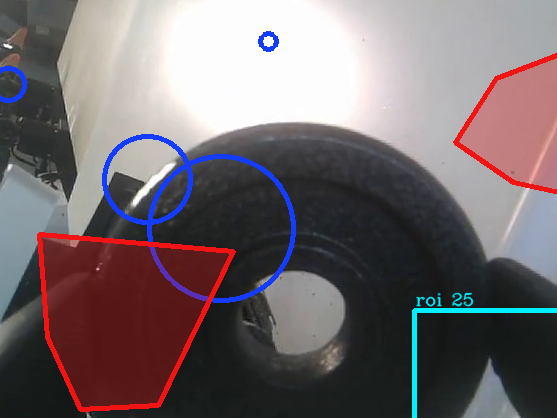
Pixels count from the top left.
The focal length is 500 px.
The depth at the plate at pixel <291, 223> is 92 mm.
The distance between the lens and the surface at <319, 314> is 254 mm.
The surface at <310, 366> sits 83 mm from the camera.
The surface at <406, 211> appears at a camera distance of 92 mm.
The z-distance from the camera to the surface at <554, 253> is 163 mm.
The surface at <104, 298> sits 93 mm from the camera.
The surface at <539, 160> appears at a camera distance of 175 mm.
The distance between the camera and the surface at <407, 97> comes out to 244 mm.
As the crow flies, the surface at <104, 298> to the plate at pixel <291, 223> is 37 mm.
